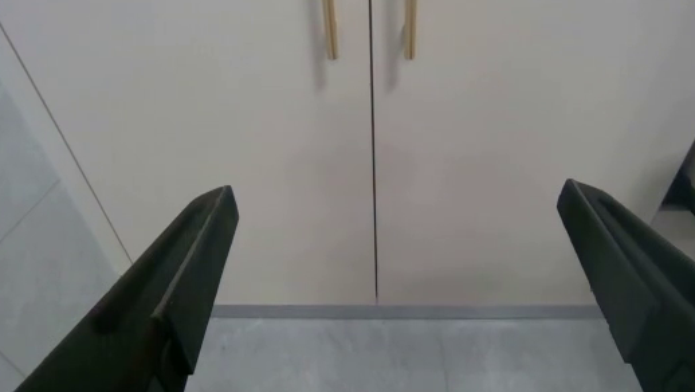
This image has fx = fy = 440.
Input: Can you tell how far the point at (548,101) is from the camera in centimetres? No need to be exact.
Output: 50
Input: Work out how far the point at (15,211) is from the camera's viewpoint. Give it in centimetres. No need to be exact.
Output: 52
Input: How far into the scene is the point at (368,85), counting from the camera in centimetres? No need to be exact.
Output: 49
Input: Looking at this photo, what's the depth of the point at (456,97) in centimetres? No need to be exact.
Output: 50
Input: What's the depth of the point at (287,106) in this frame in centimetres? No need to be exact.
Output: 51
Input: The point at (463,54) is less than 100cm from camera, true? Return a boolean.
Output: true
